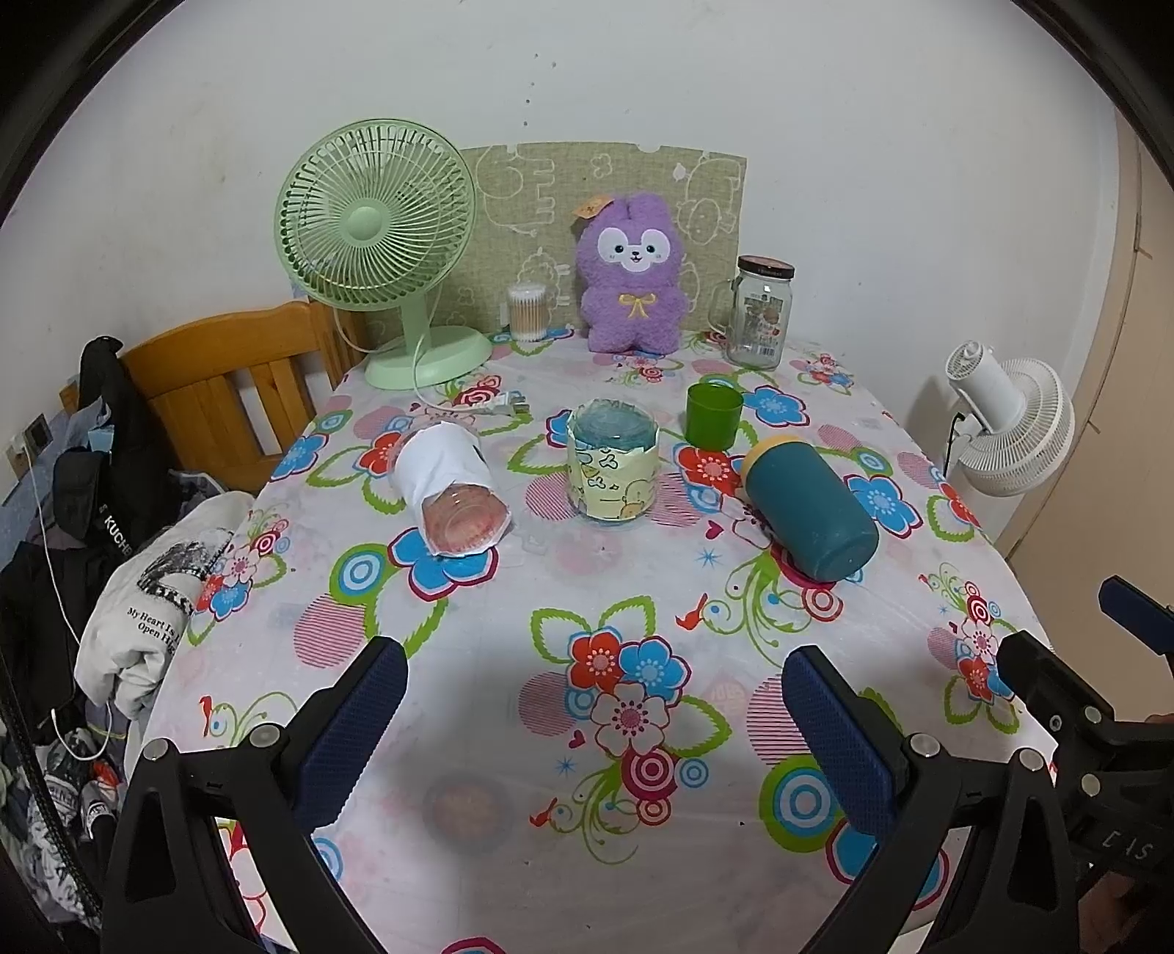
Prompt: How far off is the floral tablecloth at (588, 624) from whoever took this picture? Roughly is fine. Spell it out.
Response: twenty-seven centimetres

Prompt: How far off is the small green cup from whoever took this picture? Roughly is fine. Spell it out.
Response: thirty-seven centimetres

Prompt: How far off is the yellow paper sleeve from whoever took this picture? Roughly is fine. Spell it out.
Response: twenty-nine centimetres

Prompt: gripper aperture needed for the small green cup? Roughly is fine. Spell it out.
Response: five centimetres

